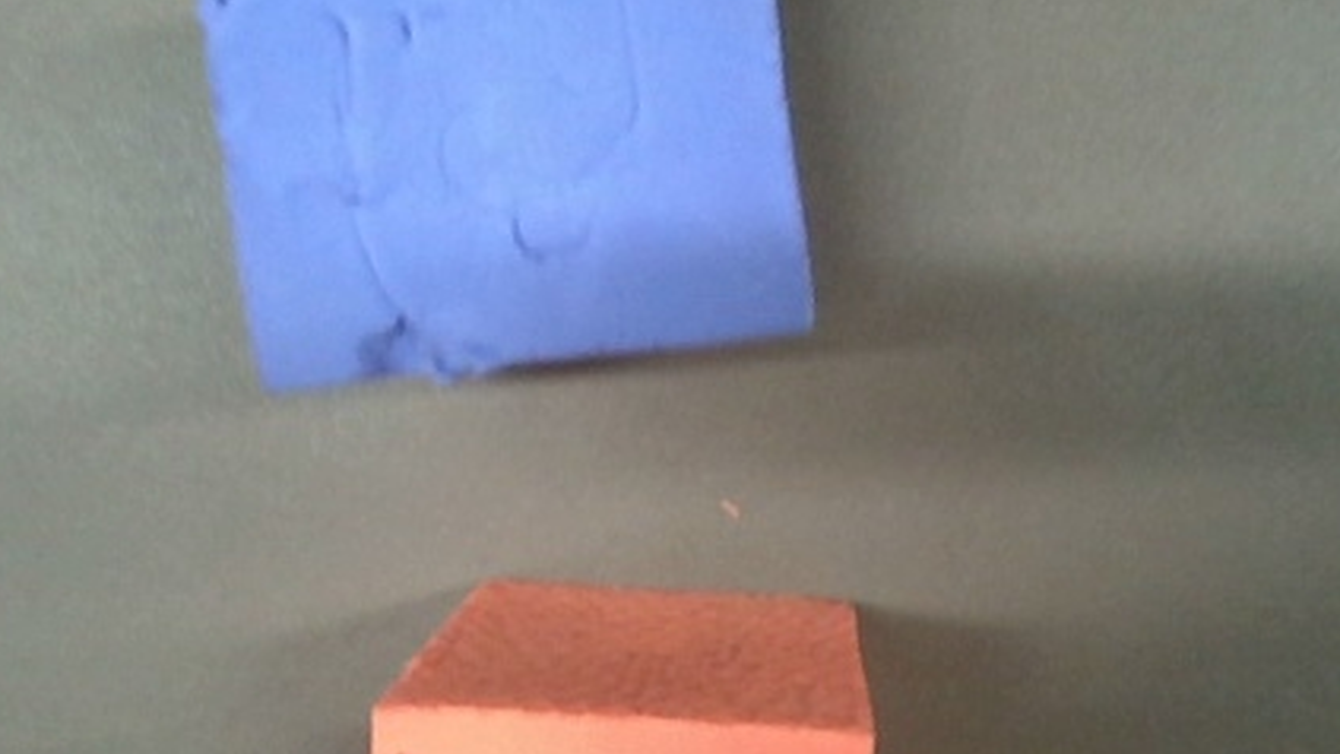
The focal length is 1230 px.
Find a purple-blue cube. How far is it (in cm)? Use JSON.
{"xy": [495, 17], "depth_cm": 12.9}
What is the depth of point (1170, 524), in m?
0.19
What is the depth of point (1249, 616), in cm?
19.5
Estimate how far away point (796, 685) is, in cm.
15.6
